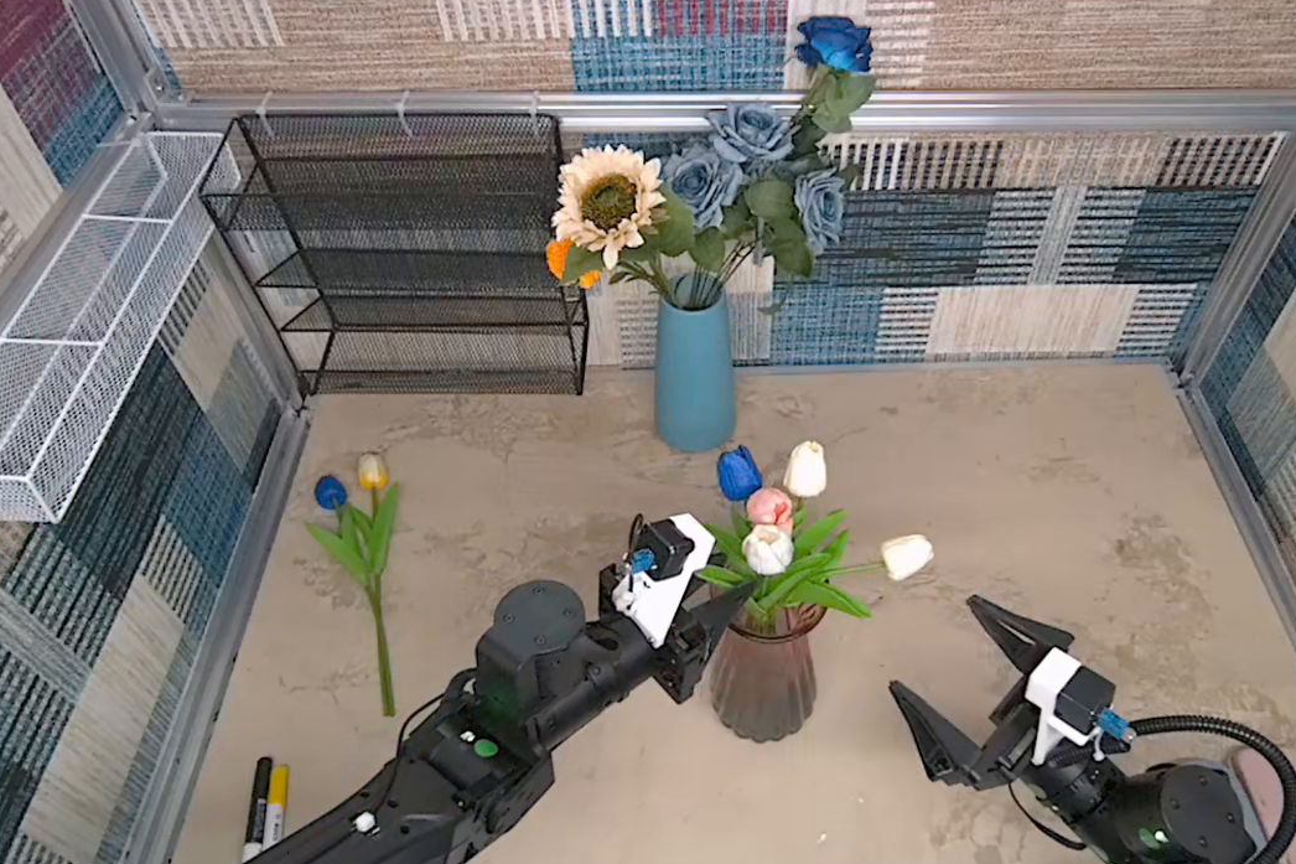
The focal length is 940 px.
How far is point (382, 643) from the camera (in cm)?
98.8
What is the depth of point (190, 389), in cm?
103.6
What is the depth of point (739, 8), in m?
0.913
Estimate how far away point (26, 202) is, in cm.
79.8
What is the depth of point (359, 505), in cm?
109.3
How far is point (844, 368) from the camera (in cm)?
128.0
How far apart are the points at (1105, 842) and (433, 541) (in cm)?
74.4
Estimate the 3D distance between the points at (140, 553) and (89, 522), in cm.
8.8
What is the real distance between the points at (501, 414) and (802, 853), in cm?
64.6
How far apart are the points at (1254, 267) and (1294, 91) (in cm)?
22.0
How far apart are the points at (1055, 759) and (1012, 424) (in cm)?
60.4
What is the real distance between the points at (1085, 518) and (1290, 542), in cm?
23.3
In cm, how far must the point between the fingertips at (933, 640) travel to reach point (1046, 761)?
11.5
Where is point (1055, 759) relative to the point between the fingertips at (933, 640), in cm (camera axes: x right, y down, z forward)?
7.4, 7.5, -5.2
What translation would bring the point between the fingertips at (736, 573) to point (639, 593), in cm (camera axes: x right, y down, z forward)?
-6.9, 0.0, -11.5
